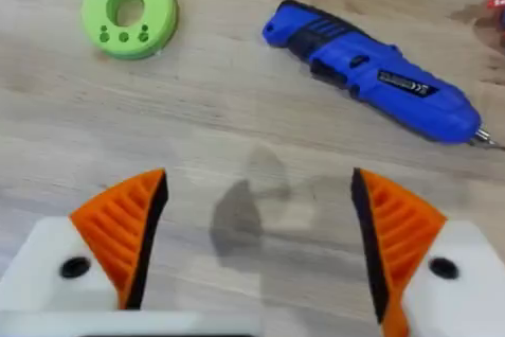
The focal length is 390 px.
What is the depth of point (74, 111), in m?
0.384
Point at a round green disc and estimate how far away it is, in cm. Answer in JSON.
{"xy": [129, 17], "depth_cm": 38.6}
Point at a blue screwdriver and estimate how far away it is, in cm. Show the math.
Pixel: (376, 73)
Edges: (388, 114), (415, 65)
Size in the image = √((415 − 388)² + (114 − 65)²) = 56 px
Actual size ≈ 4.5 cm
Distance from the camera = focal length × actual size / size in the image = 390 × 4.5 / 56 = 31.3 cm
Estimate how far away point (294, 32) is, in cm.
34.1
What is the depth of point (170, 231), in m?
0.370
